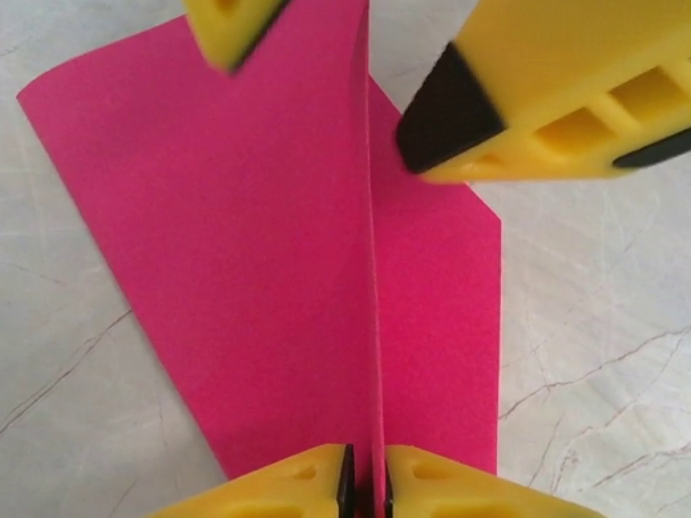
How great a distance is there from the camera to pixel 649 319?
14.0 cm

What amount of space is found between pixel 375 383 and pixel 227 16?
0.077 metres

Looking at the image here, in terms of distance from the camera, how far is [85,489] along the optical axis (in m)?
0.100

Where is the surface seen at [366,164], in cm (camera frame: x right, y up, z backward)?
(0.6, 2.6, -14.7)

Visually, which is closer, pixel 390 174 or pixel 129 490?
pixel 129 490

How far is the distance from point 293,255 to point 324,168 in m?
0.030

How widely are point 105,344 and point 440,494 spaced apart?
8.0 cm

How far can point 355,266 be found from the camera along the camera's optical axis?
0.130 metres

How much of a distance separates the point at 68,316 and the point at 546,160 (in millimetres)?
103

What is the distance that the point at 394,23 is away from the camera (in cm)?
18.4

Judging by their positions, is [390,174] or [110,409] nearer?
[110,409]

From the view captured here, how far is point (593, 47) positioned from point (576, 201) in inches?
3.89

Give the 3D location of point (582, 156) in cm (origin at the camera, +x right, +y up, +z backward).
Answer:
(4.0, 1.7, -8.7)

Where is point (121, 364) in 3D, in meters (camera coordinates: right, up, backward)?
(-0.048, -0.023, -0.112)

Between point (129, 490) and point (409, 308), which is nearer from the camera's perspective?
point (129, 490)

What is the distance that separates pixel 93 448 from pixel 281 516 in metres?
0.053

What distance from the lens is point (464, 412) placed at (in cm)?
11.8

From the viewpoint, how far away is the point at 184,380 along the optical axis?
112 millimetres

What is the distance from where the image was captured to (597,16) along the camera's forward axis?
6.5 cm

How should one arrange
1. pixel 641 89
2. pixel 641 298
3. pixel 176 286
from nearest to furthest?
pixel 641 89 → pixel 176 286 → pixel 641 298

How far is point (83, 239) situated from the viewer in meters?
0.125

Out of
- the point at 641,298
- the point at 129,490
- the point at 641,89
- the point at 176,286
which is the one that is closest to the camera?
the point at 641,89

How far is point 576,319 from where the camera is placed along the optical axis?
0.136 meters
